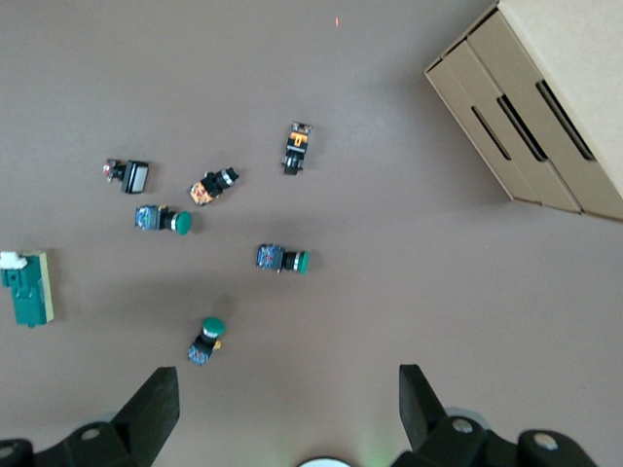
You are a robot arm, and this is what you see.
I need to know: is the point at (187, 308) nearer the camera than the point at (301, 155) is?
No.
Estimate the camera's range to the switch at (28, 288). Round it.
About 24 in.
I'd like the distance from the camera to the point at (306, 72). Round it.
About 22 in.
